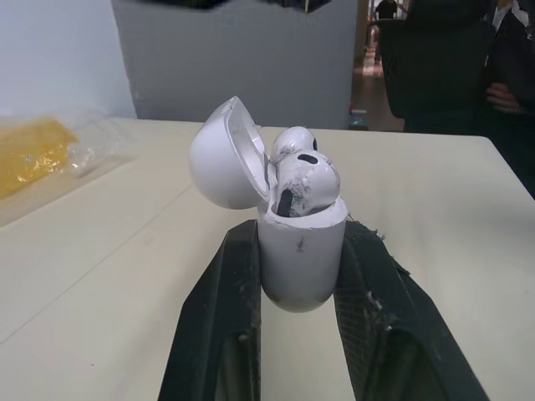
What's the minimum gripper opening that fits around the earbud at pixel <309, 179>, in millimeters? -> 13mm
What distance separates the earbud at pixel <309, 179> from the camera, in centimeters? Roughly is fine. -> 7cm
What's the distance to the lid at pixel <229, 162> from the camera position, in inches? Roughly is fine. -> 3in
